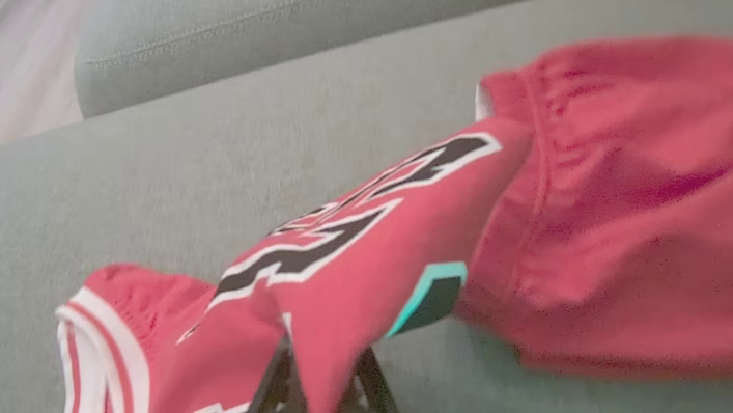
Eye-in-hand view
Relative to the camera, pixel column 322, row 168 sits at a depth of 286 mm.
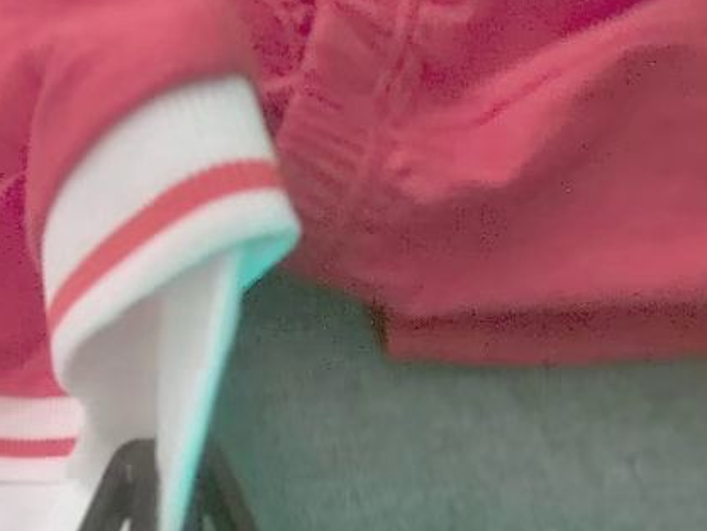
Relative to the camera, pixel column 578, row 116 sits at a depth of 149 mm.
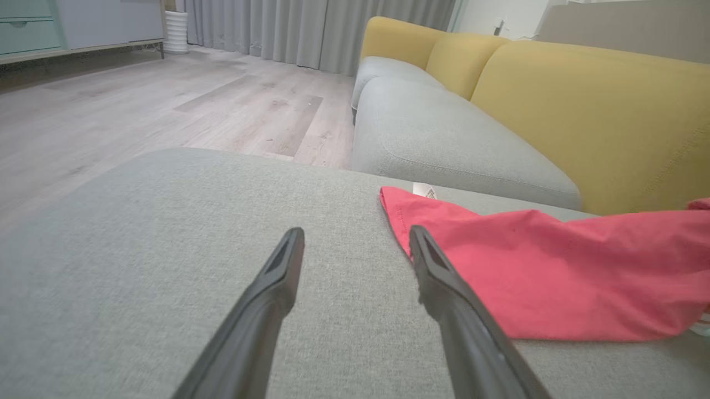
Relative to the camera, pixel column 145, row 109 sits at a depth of 1386 mm.
